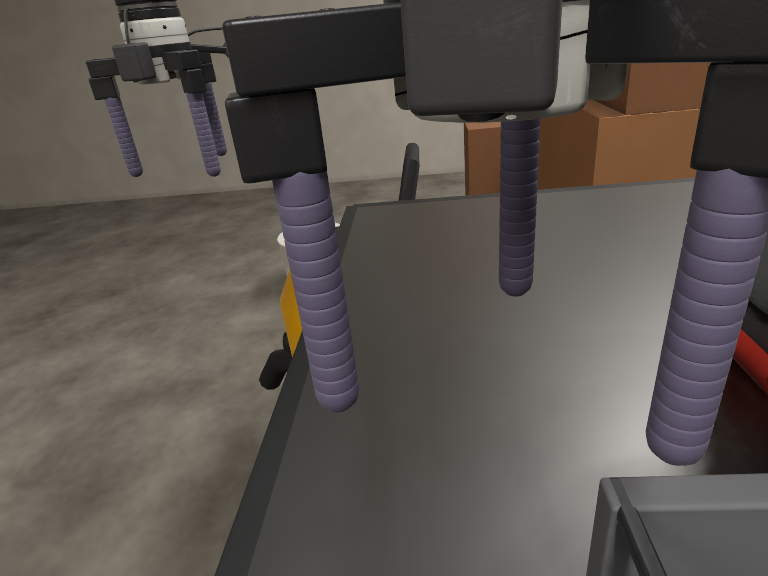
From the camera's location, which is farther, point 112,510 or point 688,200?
point 112,510

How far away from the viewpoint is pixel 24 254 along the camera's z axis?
11.096ft

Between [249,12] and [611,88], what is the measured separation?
13.495 ft

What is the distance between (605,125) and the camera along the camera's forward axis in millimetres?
1389

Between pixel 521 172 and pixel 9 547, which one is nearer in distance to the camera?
pixel 521 172

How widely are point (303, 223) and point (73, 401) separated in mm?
2130

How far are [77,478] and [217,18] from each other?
10.857 feet

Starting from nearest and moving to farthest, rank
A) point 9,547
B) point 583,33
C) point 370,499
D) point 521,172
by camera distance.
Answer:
point 583,33
point 521,172
point 370,499
point 9,547

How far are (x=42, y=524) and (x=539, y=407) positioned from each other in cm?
157.2

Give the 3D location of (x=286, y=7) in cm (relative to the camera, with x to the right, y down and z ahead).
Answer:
(-69.5, -200.1, 360.0)

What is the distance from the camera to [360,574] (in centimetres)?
30.6

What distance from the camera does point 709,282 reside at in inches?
4.91

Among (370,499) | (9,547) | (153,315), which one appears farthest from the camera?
(153,315)

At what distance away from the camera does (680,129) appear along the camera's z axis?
1384 mm

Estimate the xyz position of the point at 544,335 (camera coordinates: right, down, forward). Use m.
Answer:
(0.161, 0.048, 0.506)

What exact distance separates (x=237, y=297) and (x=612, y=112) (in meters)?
1.84

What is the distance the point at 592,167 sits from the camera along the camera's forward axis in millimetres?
1462

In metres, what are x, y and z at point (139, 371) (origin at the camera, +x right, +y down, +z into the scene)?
(-0.982, 0.335, 2.027)

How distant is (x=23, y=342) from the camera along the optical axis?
2.33m

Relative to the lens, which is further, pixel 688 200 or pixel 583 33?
pixel 688 200

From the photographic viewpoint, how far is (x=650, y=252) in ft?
2.11

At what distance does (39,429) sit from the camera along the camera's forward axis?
1771 mm

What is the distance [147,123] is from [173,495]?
3.46 m
